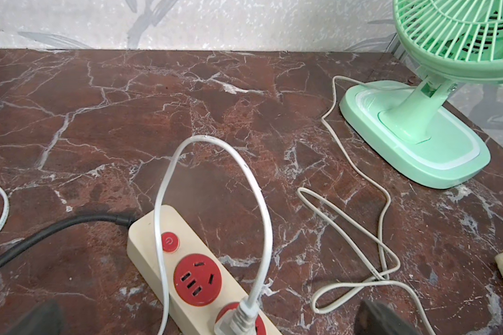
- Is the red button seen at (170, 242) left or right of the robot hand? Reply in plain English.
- Should be left.
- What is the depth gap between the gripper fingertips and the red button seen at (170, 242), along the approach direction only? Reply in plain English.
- About 5 in, forward only.
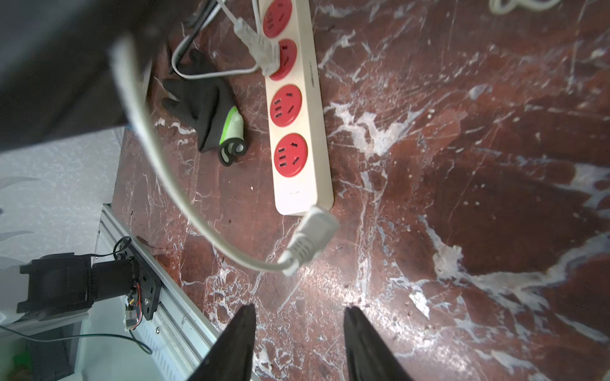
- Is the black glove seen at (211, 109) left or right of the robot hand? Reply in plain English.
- Should be left.
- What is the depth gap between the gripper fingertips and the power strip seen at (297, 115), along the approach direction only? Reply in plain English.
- About 5 in, forward only.
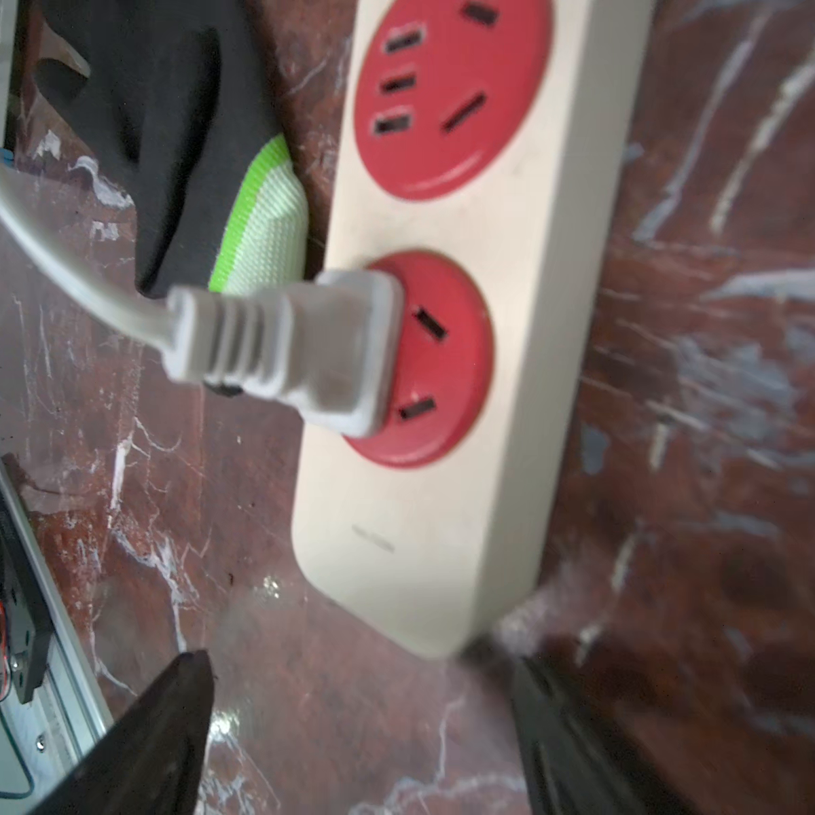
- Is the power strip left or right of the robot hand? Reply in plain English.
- Should be right.
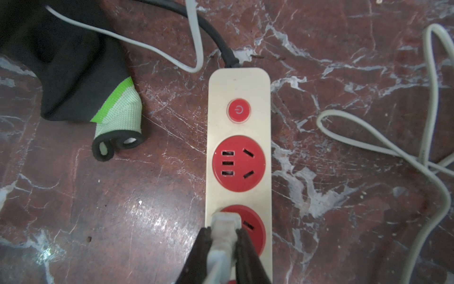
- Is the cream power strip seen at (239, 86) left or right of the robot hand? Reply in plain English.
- Should be right.
